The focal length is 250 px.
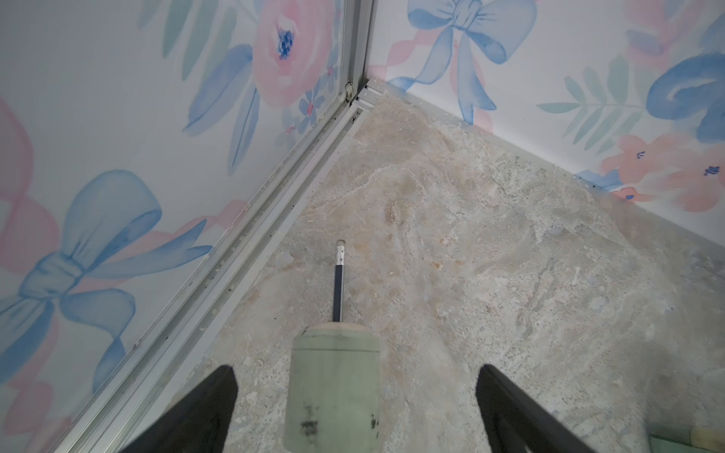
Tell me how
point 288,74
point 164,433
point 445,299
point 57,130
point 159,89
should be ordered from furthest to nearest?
1. point 288,74
2. point 445,299
3. point 159,89
4. point 57,130
5. point 164,433

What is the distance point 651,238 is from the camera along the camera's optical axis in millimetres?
314

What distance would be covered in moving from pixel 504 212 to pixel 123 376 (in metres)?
0.422

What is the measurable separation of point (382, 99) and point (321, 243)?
22.4 cm

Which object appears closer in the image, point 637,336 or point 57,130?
point 57,130

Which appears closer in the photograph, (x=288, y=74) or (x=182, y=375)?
(x=182, y=375)

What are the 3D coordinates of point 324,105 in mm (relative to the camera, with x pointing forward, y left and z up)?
(380, 50, 175)

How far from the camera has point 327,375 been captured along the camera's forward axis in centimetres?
13.5

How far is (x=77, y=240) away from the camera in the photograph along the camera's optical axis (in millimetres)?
159

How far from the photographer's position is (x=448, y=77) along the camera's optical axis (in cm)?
35.1

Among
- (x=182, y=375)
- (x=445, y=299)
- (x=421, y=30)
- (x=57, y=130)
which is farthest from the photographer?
(x=421, y=30)

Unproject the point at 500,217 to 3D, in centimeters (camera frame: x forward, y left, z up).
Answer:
(30.0, -16.9, 1.4)

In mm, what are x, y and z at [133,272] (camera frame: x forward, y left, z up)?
(209, 184, -32)

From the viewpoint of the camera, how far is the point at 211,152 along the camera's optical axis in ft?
0.746

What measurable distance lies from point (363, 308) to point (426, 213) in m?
0.124

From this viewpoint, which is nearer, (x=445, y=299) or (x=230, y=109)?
(x=230, y=109)

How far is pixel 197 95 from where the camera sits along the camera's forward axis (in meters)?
0.190

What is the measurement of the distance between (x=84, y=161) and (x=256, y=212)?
0.168 m

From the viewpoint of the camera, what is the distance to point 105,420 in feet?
0.697

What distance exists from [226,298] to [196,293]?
0.049 m

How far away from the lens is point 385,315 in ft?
0.782

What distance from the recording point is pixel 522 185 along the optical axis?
0.324m

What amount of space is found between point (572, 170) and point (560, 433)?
0.415 m
